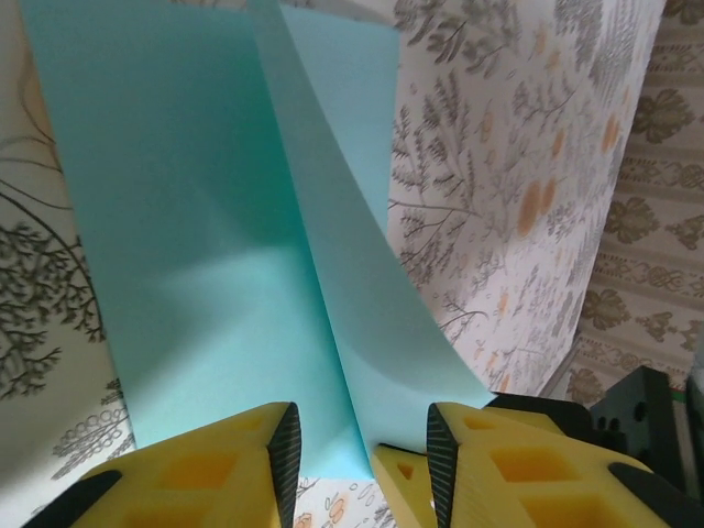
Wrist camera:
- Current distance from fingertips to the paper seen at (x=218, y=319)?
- 0.045 meters
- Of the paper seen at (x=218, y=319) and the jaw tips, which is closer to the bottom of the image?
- the jaw tips
